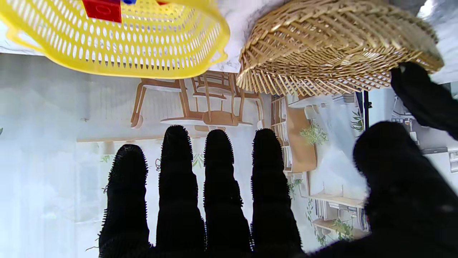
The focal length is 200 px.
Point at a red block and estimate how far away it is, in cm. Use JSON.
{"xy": [107, 13], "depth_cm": 19.7}
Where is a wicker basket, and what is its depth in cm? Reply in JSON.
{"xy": [325, 47], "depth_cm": 19.2}
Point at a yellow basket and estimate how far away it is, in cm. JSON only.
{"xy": [169, 37], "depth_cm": 25.5}
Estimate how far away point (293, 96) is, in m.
1.075
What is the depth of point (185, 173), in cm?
9.7
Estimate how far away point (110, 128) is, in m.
0.579
